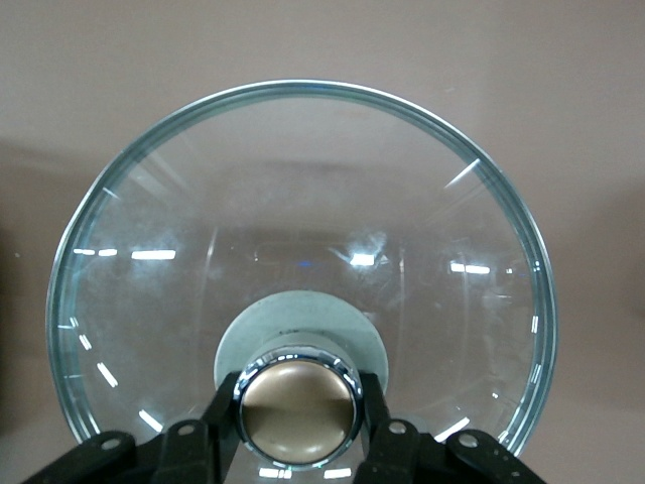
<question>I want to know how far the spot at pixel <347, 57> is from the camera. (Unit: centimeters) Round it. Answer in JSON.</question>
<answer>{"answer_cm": 35}</answer>
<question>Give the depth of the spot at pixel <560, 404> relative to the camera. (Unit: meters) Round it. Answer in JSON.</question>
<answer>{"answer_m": 0.42}</answer>
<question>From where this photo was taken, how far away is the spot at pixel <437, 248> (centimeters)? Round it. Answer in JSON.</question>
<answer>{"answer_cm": 27}</answer>
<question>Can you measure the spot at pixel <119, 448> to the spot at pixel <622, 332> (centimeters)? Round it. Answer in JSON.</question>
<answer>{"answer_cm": 47}</answer>
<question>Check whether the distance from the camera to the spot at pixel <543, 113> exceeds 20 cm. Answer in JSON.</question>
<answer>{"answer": true}</answer>
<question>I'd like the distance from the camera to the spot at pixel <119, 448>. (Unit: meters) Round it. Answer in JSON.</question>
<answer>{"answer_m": 0.10}</answer>
